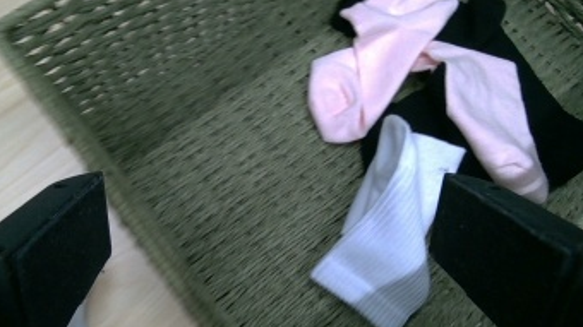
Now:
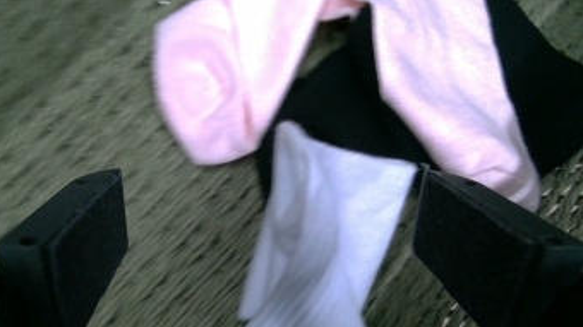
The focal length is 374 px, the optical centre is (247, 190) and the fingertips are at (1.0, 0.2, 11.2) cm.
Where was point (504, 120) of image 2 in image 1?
[526, 144]
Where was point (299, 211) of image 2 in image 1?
[394, 161]
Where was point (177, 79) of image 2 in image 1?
[322, 90]
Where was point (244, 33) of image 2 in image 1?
[364, 72]
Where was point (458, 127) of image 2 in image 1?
[493, 137]
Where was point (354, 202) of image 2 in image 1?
[426, 165]
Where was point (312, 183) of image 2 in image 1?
[406, 143]
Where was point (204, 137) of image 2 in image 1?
[334, 125]
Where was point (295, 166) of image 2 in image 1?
[396, 136]
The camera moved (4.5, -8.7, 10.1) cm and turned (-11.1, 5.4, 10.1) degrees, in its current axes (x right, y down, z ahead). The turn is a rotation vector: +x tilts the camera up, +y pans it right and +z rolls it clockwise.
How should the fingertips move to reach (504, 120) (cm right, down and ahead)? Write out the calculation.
In image 1: (526, 144)
Lens distortion: small
Corrected for the turn = (526, 144) rotated by (11.1, -5.4, -10.1) degrees = (470, 28)
Shift in y = 28 - 120 = -92 px
Pixels from centre = 28 - 190 = -162 px
Depth = (focal length * move down - pixels from centre * move ahead) / shift = (374 * (-8.7) - (-162) * 10.1) / (-92) = (-3253.8 - (-1636.2)) / (-92) = -1617.6 / (-92) = 17.6 cm
Right of the camera ≈ 12.3 cm
Down from the camera ≈ -3.3 cm
Offset = (right, down, depth) - fingertips = (12.3, -3.3, 17.6) - (1.0, 0.2, 11.2) = (11.3, -3.5, 6.4) cm
Between the fingers? no
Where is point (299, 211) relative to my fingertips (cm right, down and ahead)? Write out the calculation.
In image 1: (394, 161)
Lens distortion: small
Corrected for the turn = (394, 161) rotated by (11.1, -5.4, -10.1) degrees = (346, 66)
Shift in y = 66 - 211 = -145 px
Pixels from centre = 66 - 190 = -124 px
Depth = (focal length * move down - pixels from centre * move ahead) / shift = (374 * (-8.7) - (-124) * 10.1) / (-145) = (-3253.8 - (-1252.4)) / (-145) = -2001.4 / (-145) = 13.8 cm
Right of the camera = (x - centre x) * depth / focal length = (299 - 247) * 13.8 / 374 = 1.9 cm
Down from the camera = (y - centre y) * depth / focal length = (211 - 190) * 13.8 / 374 = 0.8 cm
Offset = (right, down, depth) - fingertips = (1.9, 0.8, 13.8) - (1.0, 0.2, 11.2) = (0.9, 0.6, 2.6) cm
Between the fingers? no
